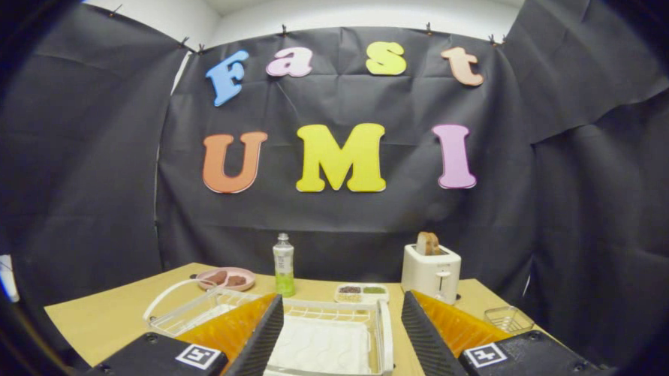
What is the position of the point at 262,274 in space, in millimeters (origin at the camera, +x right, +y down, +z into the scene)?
(-295, 393, 887)

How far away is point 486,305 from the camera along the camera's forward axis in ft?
1.53

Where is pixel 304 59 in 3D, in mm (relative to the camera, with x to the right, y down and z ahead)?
(-147, -695, 979)

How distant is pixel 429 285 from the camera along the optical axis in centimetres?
51.9

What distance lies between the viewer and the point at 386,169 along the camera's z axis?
2.941 ft

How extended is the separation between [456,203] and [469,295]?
42.2 cm

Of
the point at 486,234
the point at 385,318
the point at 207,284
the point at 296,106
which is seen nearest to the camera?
the point at 385,318

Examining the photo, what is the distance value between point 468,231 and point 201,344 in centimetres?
96.8

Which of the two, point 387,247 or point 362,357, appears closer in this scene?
point 362,357

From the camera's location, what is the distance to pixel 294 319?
1.492 feet

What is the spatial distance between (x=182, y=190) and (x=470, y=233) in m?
1.24

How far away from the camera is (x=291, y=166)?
0.93m

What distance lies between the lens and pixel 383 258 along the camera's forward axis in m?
0.85

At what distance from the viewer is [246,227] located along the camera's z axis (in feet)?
3.01

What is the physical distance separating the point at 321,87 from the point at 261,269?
899 millimetres

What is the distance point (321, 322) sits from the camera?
1.469 feet

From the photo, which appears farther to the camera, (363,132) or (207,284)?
(363,132)
